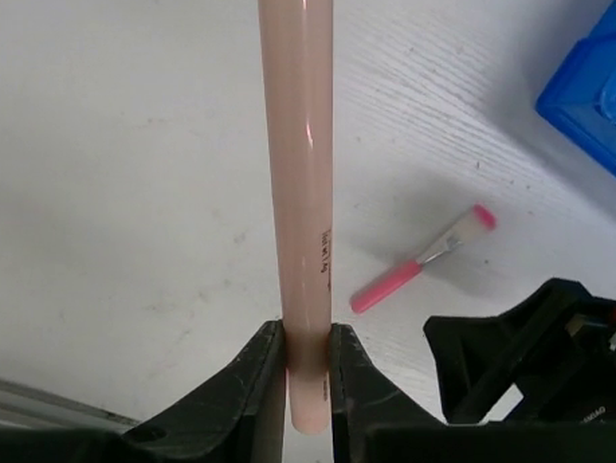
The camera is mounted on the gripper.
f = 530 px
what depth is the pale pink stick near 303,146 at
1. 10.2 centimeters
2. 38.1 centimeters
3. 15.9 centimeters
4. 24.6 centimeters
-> 1
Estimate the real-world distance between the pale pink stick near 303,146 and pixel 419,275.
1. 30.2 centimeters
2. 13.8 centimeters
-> 1
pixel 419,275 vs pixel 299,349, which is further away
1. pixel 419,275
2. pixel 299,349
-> 1
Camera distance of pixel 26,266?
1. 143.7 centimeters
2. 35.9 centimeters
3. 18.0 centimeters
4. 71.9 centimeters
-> 2
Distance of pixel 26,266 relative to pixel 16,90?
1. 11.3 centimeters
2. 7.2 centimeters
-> 1
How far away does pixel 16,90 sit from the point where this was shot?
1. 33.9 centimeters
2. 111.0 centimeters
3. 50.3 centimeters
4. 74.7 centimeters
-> 1
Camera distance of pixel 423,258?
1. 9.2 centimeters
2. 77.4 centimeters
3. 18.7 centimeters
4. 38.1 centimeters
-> 4
